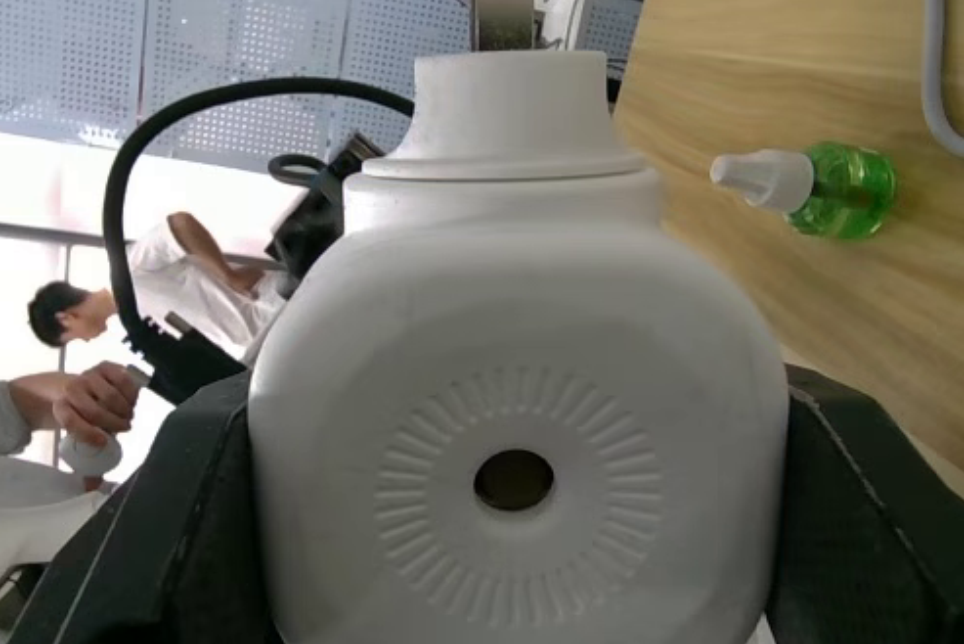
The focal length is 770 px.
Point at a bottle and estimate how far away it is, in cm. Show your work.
Position in the image: (833, 188)
Edge pixels: (732, 189), (894, 189)
Apparent size = 894 − 732 = 162 px
True size ≈ 7.0 cm
Depth = focal length × true size ÷ apparent size = 770 × 7.0 ÷ 162 = 33.3 cm
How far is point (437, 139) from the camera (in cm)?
8.0
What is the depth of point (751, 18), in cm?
46.2
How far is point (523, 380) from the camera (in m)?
0.075
